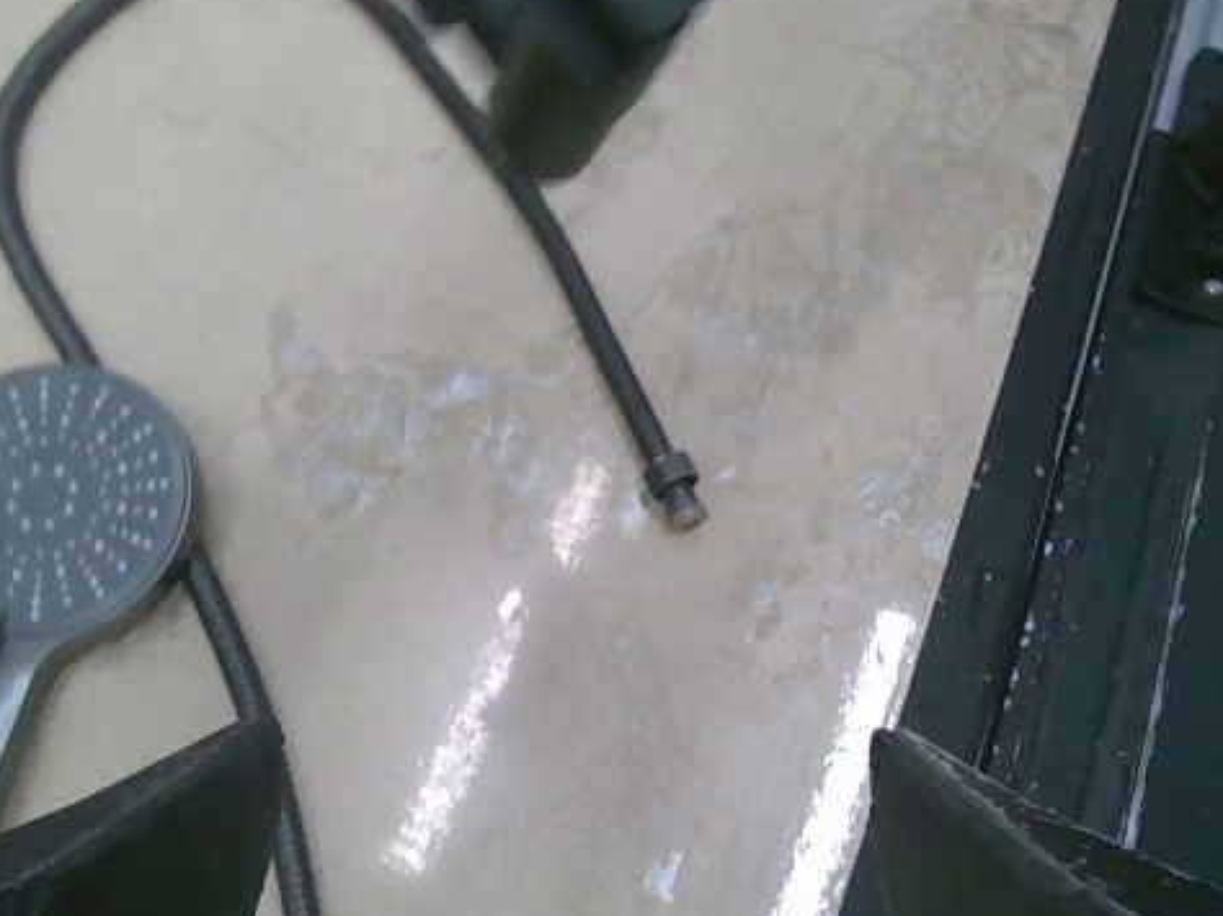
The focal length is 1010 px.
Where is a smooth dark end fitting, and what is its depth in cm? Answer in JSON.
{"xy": [672, 476], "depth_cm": 44.0}
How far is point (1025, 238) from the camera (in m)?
0.538
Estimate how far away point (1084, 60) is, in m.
0.595
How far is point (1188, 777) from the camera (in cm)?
42.4
